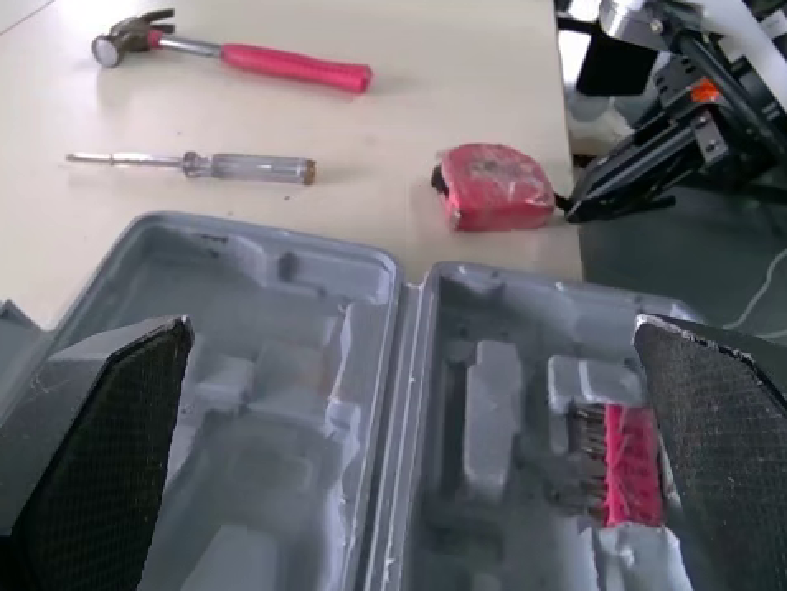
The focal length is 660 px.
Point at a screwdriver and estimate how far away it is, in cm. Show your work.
Position in the image: (226, 164)
Edge pixels: (66, 156), (315, 171)
Size in the image = √((315 − 66)² + (171 − 156)²) = 249 px
Actual size ≈ 13.0 cm
Depth = focal length × actual size ÷ size in the image = 660 × 13.0 ÷ 249 = 34.5 cm
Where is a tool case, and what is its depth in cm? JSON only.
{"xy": [365, 505], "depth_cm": 19.2}
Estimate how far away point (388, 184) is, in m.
0.360
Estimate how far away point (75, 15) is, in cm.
47.1
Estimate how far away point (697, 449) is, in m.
0.085
